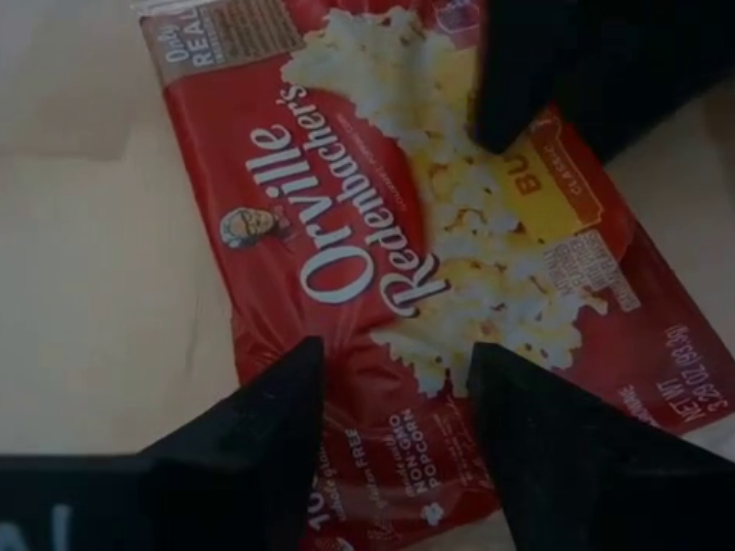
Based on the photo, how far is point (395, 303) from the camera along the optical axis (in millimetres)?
104

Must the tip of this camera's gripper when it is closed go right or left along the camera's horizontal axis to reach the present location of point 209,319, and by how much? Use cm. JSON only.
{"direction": "left", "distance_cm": 4.4}

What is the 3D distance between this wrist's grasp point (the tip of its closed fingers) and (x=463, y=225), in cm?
3.4

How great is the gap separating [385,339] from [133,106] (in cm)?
9.2

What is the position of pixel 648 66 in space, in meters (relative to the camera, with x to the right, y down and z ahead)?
(0.066, -0.049, 0.117)

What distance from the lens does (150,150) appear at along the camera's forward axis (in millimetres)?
125

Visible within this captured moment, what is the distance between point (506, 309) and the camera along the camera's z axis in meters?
0.106

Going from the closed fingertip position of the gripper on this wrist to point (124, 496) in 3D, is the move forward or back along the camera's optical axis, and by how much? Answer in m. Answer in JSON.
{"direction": "back", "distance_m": 0.076}

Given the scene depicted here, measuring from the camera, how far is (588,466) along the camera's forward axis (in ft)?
0.205

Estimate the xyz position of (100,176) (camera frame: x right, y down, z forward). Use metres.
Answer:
(-0.067, -0.025, 0.122)

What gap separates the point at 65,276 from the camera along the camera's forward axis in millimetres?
112

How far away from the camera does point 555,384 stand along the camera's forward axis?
0.083m

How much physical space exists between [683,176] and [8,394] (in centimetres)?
16.7

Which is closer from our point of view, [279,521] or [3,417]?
[279,521]

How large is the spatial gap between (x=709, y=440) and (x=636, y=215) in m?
0.053

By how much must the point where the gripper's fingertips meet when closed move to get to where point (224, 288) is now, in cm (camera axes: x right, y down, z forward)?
(-4.1, -1.7, 0.2)

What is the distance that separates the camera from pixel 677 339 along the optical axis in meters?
0.106

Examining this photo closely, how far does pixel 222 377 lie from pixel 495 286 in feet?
0.201

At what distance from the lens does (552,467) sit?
7.1cm

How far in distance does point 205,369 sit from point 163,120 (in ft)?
0.224

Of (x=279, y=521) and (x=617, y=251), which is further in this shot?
(x=617, y=251)

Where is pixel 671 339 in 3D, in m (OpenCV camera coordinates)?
(0.065, 0.014, 0.106)

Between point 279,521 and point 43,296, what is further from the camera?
point 43,296

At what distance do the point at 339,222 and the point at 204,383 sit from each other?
0.045m

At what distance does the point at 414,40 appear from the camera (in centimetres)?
12.7
